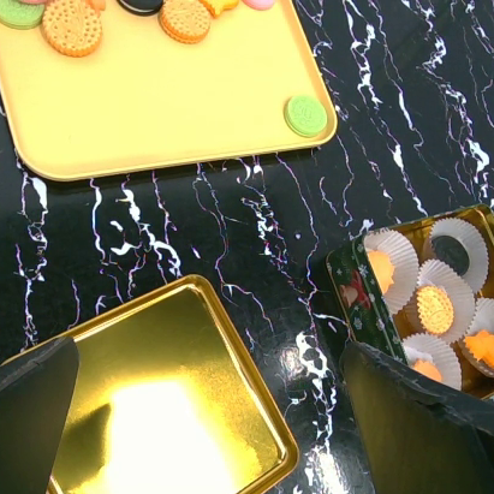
Question: If you covered the right half of this photo with your hand, would most of the black cookie near 446,247 still be visible?
Answer: no

Question: From the camera's own point of view, is the tray near 152,101 toward its left or right?
Answer: left

Question: For the orange cookie near 72,27 to have a smaller x coordinate than the black cookie near 446,247, which way must the x-axis increase across the image: left or right?
Answer: right

Question: Reading the image from its top edge downward, does the black cookie near 446,247 come before the orange cookie near 72,27?
Answer: no

Question: If your eyes travel down the frame, which of the black cookie near 446,247 or the orange cookie near 72,27 is the final one they meet?
Answer: the black cookie

